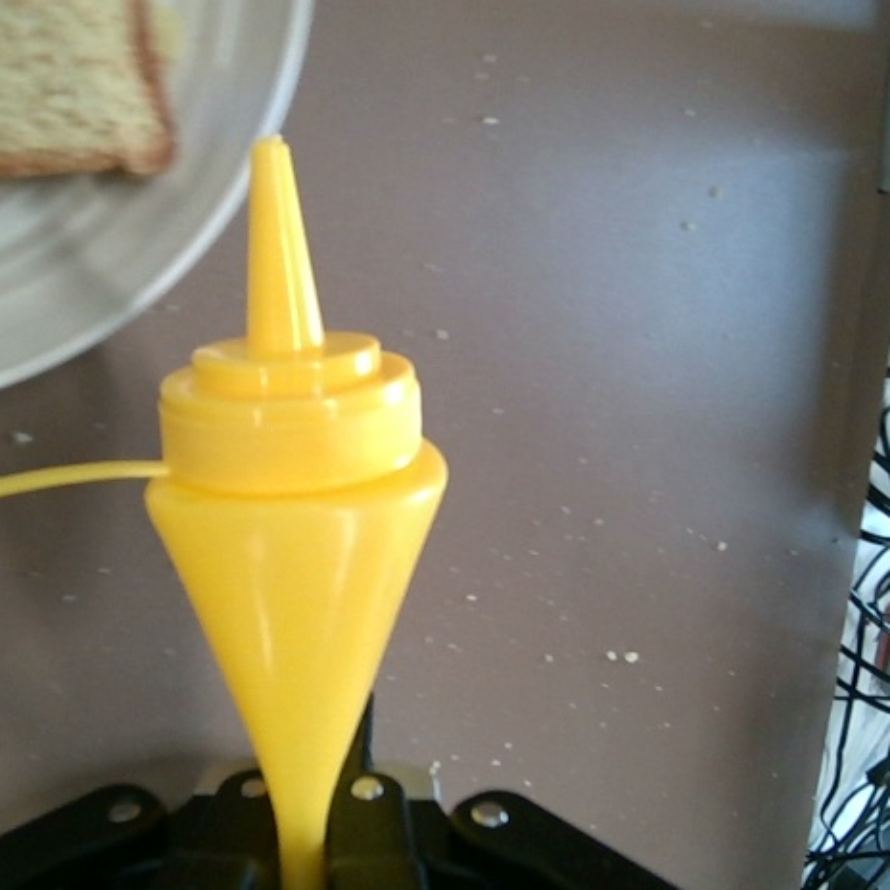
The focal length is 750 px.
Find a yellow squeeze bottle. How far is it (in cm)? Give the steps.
Location: (294, 507)
Edge pixels: (178, 567), (445, 478)
Span in pixels = sqrt((445 - 178)**2 + (567 - 478)**2) = 281 px
Actual span ~ 4.2 cm
Distance from the camera = focal length * actual span / span in pixels = 750 * 4.2 / 281 = 11.2 cm
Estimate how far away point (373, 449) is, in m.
0.108
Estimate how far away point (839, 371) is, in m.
0.402
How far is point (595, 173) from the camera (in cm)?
26.2
